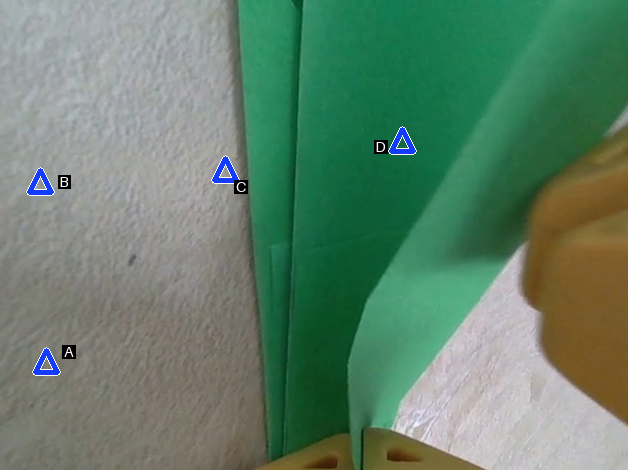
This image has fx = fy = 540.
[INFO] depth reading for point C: 0.07 m
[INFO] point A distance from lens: 0.06 m
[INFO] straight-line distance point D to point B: 0.04 m
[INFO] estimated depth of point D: 0.07 m
